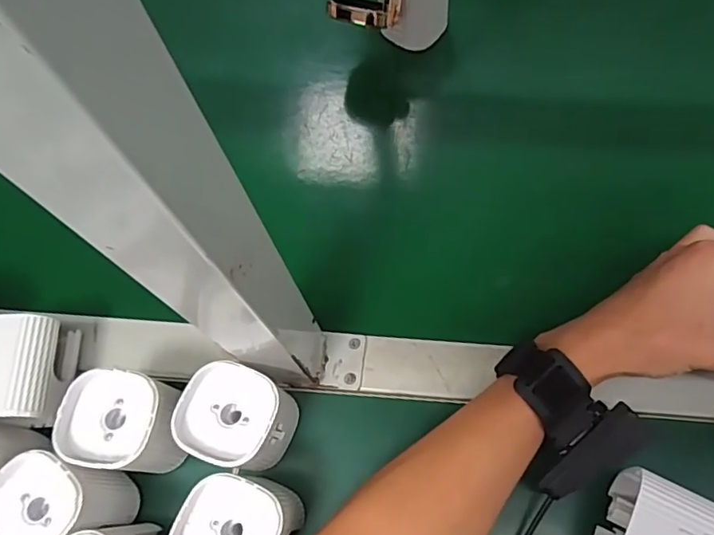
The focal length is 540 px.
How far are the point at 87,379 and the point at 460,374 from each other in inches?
9.11

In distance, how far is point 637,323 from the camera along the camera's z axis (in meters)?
0.290

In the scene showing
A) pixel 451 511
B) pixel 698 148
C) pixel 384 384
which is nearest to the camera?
pixel 451 511

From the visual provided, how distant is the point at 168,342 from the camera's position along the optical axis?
1.288ft

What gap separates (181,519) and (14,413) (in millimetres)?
126

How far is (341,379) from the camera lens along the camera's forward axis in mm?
368

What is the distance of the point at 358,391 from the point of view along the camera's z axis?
0.365 m

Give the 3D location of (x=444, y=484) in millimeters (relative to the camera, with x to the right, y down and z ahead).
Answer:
(48, 117, 279)

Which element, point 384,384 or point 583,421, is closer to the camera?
point 583,421

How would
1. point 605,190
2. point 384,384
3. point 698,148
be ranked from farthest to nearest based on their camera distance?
point 605,190
point 698,148
point 384,384

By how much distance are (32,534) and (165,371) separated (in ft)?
0.392

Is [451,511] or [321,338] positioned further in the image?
[321,338]

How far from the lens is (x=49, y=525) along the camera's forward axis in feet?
0.994

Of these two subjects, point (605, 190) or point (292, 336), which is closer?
point (292, 336)

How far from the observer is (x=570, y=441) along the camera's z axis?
29.7 cm

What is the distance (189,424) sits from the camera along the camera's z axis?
315 mm

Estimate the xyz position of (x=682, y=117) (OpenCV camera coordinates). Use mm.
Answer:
(278, -127, 439)

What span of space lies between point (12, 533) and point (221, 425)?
0.120 m

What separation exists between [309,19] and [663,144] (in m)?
0.338

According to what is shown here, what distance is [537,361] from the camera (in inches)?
11.50

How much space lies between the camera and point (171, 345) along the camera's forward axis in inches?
15.44

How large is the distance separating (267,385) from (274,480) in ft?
0.259

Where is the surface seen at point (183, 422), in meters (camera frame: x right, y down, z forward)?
(-0.097, 0.090, 0.314)
